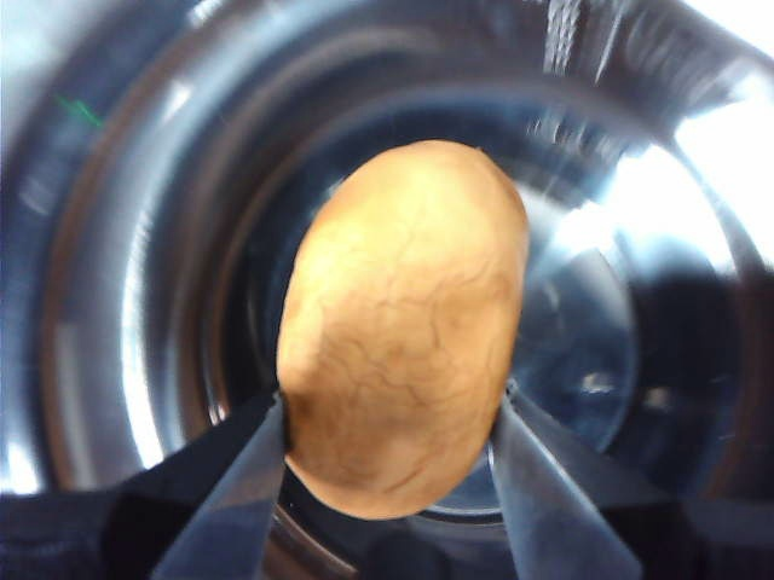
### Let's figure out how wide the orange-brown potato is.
5.0 centimeters

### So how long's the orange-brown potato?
8.3 centimeters

